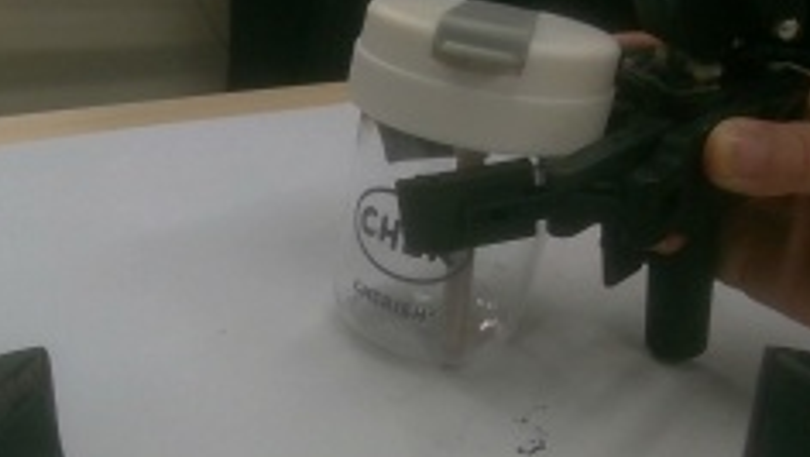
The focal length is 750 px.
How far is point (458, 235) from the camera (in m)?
0.22
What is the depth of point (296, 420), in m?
0.23
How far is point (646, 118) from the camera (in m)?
0.23
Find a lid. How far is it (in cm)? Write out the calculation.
Pixel: (485, 77)
Edge pixels: (354, 50), (613, 102)
Size in the image = √((613 - 354)² + (102 - 50)²) = 264 px
Actual size ≈ 8.0 cm
Depth = focal length × actual size / size in the image = 750 × 8.0 / 264 = 22.7 cm
